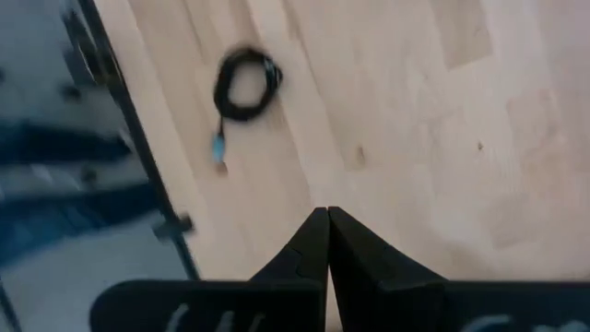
line length the spot at pixel (507,223) to the black coil at (244,84) - 34.6 centimetres
camera range to the spot at pixel (173,174) - 39.7 centimetres
the spot at pixel (220,217) → the spot at pixel (313,203) length - 12.7 centimetres
depth at the spot at pixel (498,261) - 34.8 centimetres
the black coil at (244,84) camera distance - 35.9 centimetres
more remote of the spot at pixel (313,203) and the spot at pixel (36,62) - the spot at pixel (36,62)
the spot at pixel (507,223) depth - 33.8 centimetres
